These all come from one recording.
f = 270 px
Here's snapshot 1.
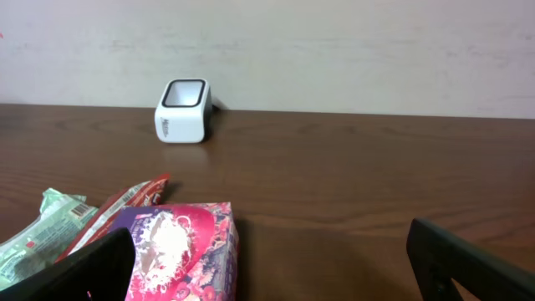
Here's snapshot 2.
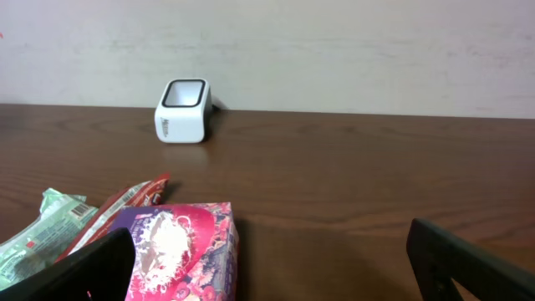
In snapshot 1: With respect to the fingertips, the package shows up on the left side of the frame.
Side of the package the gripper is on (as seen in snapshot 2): right
